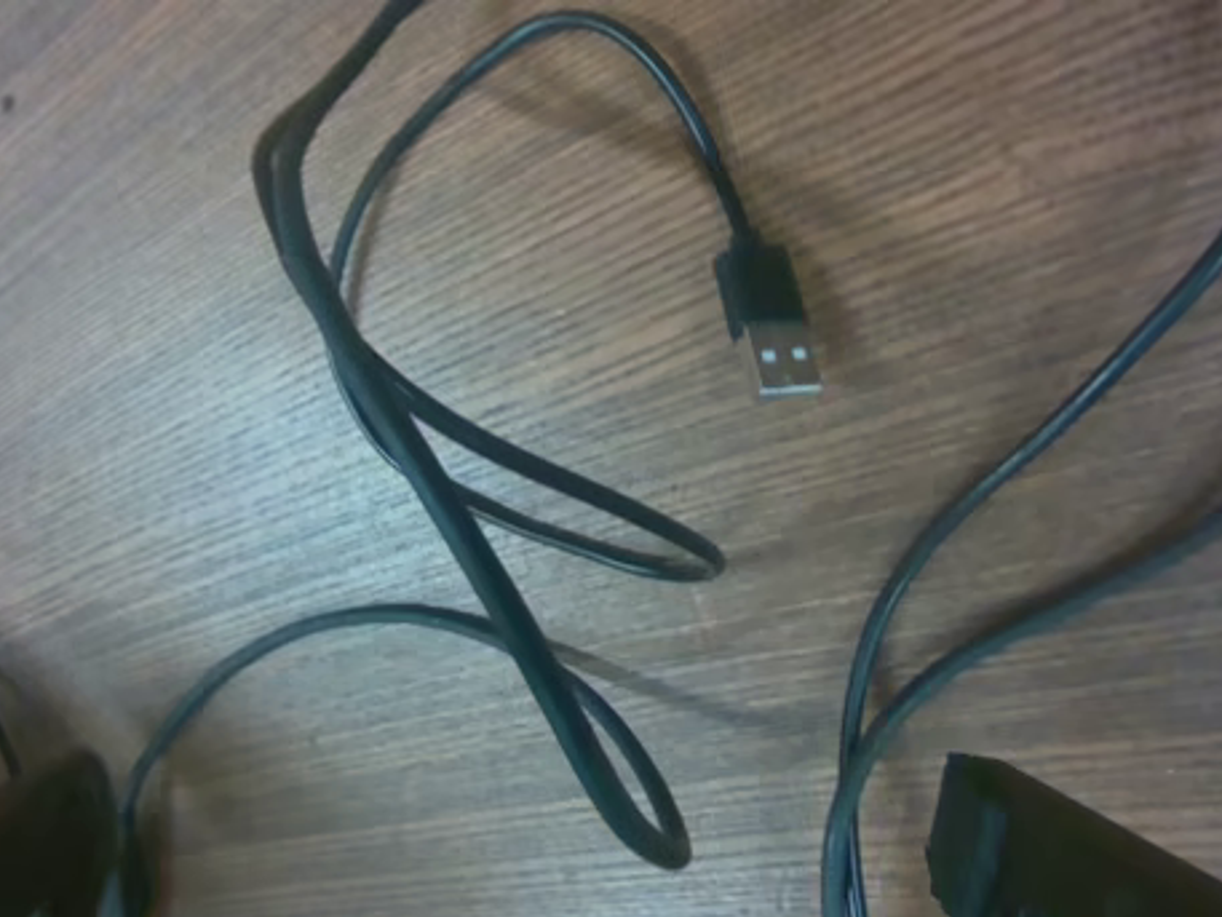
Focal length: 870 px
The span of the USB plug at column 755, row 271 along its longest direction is 1 inch.
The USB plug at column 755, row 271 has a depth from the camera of 6 inches.
